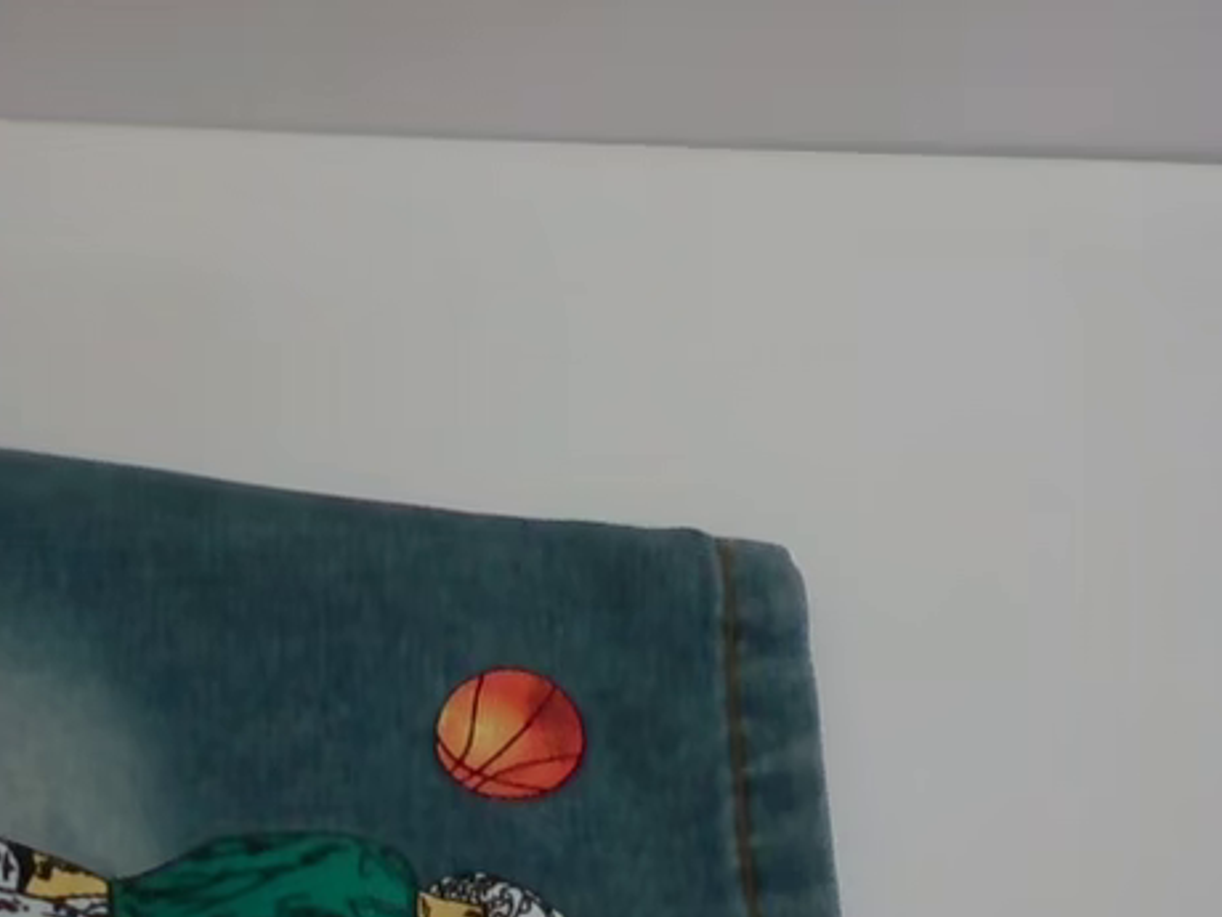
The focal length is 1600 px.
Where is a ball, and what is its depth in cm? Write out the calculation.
Position in the image: (508, 734)
Edges: (434, 734), (585, 734)
Apparent size = 585 - 434 = 151 px
Actual size ~ 2.7 cm
Distance = focal length * actual size / apparent size = 1600 * 2.7 / 151 = 28.6 cm
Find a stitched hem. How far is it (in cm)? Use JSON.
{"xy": [771, 875], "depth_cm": 27.6}
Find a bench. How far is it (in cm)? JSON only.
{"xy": [1053, 400], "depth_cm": 35.7}
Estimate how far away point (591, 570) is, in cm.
31.1
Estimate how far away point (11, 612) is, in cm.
29.8
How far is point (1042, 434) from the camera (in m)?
0.350
